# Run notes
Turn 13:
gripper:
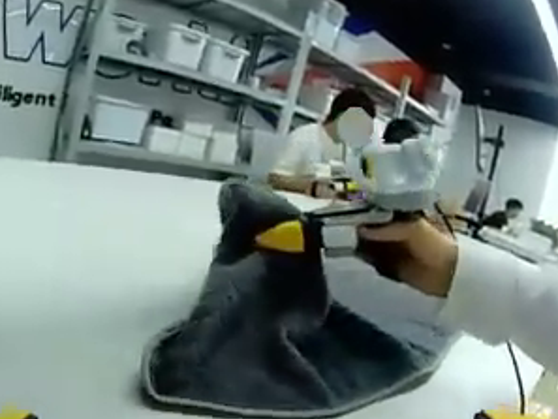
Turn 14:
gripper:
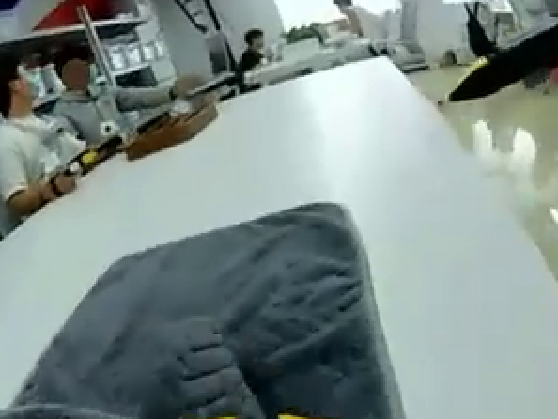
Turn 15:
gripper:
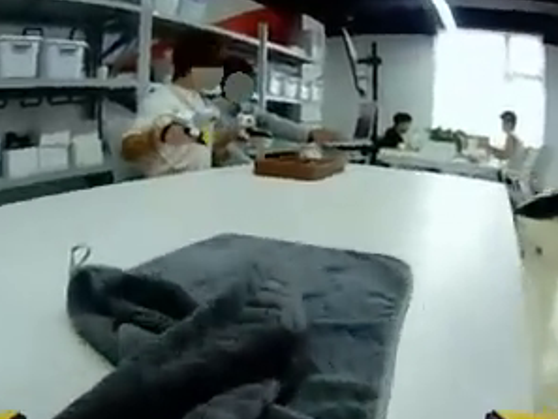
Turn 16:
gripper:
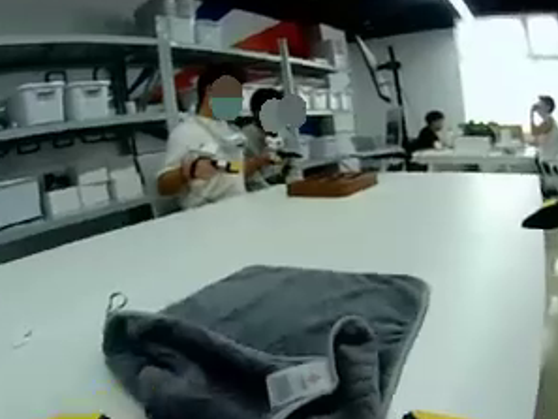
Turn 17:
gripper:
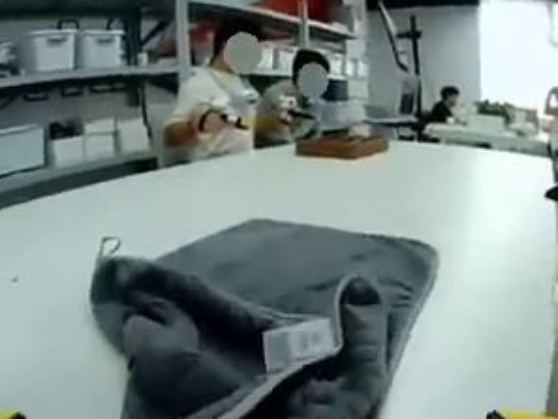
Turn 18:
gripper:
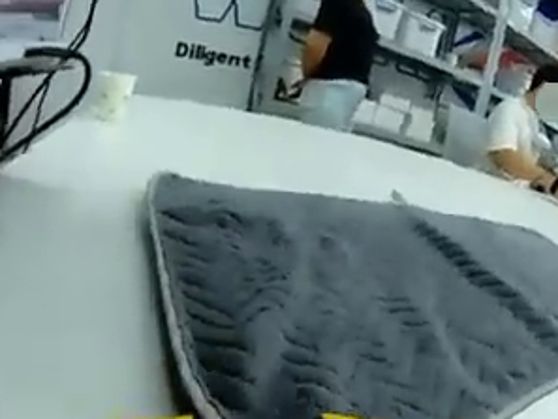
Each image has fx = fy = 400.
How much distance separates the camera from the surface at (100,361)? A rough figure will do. 165 millimeters or so.
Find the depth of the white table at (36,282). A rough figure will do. The white table at (36,282) sits about 203 millimeters away.
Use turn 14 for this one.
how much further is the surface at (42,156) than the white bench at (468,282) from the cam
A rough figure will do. Looks like 1107 millimeters.
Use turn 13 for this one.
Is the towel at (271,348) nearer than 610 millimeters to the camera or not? Yes
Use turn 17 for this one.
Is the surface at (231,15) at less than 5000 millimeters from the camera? Yes
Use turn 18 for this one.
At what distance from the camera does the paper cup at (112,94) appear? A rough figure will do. Roughly 631 millimeters from the viewpoint.
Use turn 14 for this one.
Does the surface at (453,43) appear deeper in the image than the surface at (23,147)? Yes
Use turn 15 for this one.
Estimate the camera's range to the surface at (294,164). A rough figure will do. Roughly 1455 millimeters from the viewpoint.
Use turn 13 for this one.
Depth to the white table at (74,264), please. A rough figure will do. Roughly 430 millimeters.
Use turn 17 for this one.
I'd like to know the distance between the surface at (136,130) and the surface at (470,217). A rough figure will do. Close to 2517 millimeters.
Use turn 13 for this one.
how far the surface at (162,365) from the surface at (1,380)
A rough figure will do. Straight line: 124 millimeters.
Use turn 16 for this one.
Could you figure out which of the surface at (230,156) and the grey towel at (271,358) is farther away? That's the surface at (230,156).
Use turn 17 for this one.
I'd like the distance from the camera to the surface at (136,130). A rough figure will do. About 2705 millimeters.
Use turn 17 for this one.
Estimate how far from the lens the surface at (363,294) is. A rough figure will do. The camera is 317 millimeters from the surface at (363,294).
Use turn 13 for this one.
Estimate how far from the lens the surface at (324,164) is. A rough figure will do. Maybe 2034 millimeters.
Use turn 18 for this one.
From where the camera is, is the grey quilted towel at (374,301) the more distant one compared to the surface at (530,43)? No
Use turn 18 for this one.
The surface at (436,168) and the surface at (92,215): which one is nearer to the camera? The surface at (92,215) is closest.
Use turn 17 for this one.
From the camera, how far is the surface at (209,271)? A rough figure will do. 472 millimeters or so.
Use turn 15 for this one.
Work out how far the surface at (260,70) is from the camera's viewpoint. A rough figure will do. The camera is 3850 millimeters from the surface at (260,70).
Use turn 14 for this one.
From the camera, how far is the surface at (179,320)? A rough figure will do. Somewhere near 336 millimeters.
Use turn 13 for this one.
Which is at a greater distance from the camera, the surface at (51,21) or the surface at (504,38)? That's the surface at (504,38).
